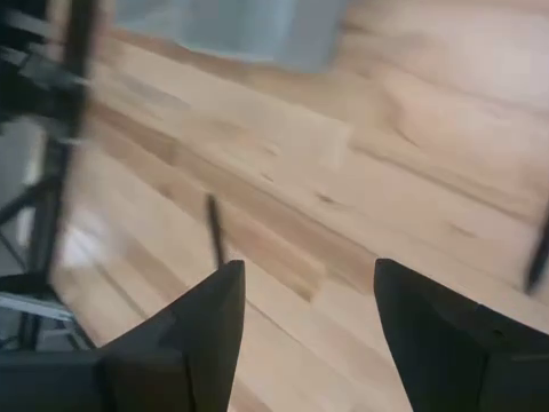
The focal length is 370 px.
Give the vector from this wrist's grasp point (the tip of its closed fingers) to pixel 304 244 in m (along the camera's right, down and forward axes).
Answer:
(0.020, 0.019, 0.265)

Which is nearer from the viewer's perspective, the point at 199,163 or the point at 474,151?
the point at 474,151

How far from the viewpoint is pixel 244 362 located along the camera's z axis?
42.8 cm

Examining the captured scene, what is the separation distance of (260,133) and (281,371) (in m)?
0.257

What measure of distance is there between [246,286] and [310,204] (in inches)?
5.00

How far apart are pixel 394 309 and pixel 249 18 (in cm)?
39.9

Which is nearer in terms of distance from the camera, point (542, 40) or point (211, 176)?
point (542, 40)

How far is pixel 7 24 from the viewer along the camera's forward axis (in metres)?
0.869

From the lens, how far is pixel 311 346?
1.219ft

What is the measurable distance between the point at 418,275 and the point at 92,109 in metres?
0.664

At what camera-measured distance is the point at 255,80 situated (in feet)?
1.338

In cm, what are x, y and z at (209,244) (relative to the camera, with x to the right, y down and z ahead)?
(-8.0, 4.7, 46.0)

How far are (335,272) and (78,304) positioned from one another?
21.26 inches

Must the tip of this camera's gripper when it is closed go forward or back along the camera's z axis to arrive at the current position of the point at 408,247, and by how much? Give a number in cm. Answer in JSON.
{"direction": "forward", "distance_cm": 20.2}

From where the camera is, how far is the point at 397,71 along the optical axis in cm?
31.4

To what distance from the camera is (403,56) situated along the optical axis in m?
0.311

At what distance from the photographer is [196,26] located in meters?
0.371

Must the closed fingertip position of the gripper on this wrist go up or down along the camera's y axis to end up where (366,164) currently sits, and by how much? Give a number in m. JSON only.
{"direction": "up", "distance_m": 0.056}

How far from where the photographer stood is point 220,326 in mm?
76

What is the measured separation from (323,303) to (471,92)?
223 mm

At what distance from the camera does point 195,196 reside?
0.473 meters

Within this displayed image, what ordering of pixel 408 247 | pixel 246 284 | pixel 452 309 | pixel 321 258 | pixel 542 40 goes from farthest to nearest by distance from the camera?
pixel 246 284
pixel 321 258
pixel 408 247
pixel 542 40
pixel 452 309

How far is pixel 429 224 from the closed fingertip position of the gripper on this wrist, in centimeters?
22.3

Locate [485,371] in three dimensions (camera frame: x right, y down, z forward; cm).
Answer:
(3.3, 2.6, 5.8)

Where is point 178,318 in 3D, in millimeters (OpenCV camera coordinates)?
(-18, 21, 70)

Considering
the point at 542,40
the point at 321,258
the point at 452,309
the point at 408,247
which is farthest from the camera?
the point at 321,258

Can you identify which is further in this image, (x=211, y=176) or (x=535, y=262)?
(x=211, y=176)
